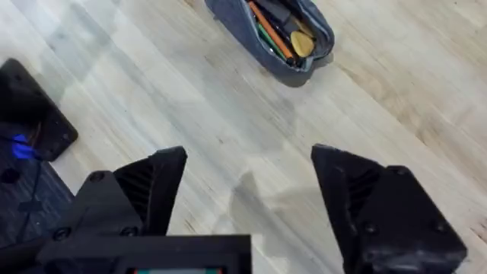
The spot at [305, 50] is 29 millimetres above the work surface.
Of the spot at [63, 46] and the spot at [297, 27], the spot at [297, 27] is higher.
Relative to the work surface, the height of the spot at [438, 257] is 347 millimetres.
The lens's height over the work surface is 430 millimetres.
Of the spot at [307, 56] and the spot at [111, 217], the spot at [111, 217] is higher.
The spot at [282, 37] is 27 millimetres above the work surface.
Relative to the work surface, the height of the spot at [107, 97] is 0 millimetres.
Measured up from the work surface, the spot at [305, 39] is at 27 millimetres.
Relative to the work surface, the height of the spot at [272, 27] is 29 millimetres.
